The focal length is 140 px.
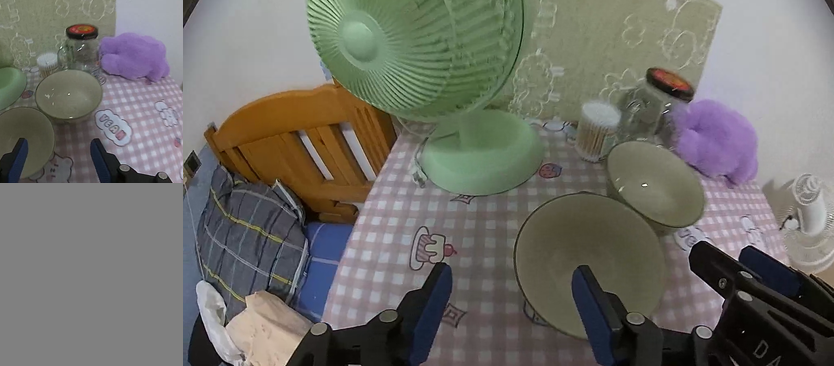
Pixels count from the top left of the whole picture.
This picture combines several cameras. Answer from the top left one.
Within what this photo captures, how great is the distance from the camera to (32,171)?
14.5 cm

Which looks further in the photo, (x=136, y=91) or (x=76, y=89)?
(x=136, y=91)

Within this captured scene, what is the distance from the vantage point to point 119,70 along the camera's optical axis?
35.8 cm

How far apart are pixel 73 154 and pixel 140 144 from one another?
0.450ft

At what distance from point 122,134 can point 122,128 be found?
0.015 meters

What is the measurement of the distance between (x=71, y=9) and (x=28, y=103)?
0.269 m

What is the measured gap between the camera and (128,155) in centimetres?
23.6

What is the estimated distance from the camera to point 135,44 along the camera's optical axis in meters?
0.339

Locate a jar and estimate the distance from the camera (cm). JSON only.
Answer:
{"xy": [83, 48], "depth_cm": 28.5}

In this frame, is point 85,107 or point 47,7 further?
point 47,7

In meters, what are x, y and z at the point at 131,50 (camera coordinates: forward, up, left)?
(0.342, 0.108, -0.110)

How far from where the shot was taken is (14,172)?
0.218ft

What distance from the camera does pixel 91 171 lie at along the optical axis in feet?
0.695

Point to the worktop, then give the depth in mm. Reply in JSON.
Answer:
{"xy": [148, 132], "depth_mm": 272}

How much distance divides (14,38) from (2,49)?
2.12 inches

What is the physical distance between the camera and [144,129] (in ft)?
0.906

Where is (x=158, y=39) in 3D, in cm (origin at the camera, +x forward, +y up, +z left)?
(40.8, 17.8, -23.7)

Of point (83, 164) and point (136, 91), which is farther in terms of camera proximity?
point (136, 91)

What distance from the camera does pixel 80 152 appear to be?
23.5cm
